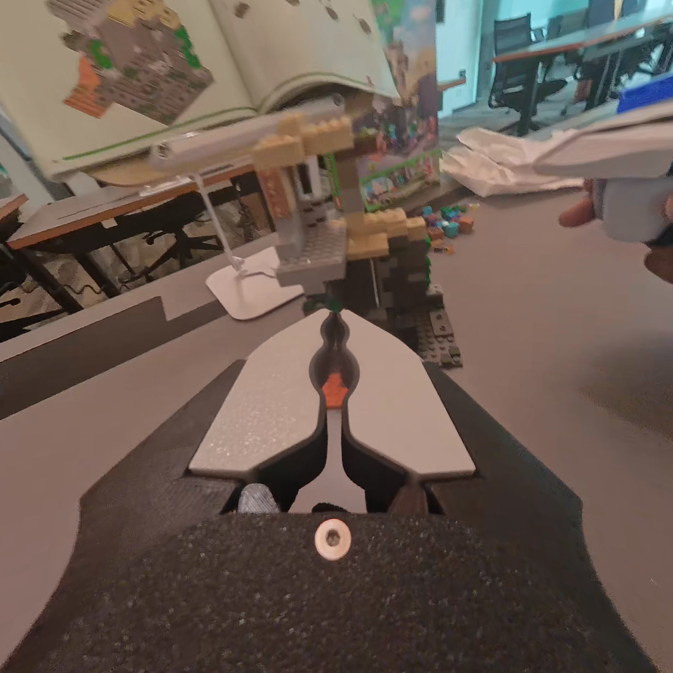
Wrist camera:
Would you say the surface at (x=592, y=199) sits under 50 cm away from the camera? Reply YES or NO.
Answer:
YES
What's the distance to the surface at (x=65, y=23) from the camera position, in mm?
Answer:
239 mm from the camera.
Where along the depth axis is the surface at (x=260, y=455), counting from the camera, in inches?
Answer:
Around 2.6 in.
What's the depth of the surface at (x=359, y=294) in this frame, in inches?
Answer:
Its depth is about 11.6 in.
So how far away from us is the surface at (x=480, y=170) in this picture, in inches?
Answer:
Roughly 20.0 in from the viewpoint.
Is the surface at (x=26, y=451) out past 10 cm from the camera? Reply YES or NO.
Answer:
YES
